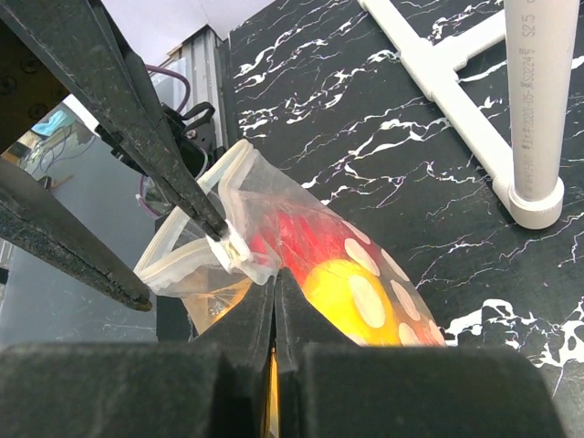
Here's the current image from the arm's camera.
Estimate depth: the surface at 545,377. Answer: 27.4 cm
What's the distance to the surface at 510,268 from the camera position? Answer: 31.3 cm
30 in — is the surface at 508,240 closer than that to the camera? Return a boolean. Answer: True
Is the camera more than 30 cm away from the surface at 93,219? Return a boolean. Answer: True
